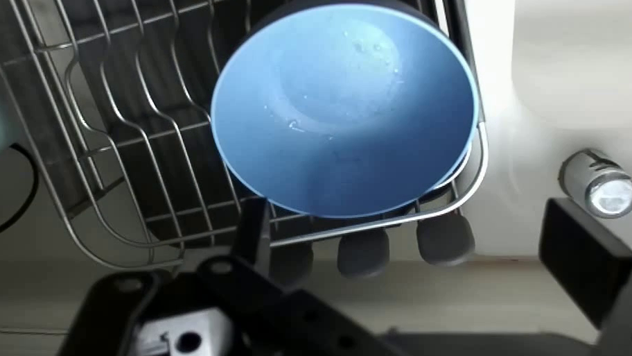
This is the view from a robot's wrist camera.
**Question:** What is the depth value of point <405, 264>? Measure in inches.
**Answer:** 21.1in

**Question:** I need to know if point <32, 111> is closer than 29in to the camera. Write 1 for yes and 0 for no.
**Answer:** 1

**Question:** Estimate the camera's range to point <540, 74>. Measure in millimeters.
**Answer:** 612mm

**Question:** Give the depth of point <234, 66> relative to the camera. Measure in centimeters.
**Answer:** 30.4cm

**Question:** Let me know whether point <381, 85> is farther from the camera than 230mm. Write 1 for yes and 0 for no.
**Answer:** 1

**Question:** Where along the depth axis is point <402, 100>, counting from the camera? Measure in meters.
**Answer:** 0.362m

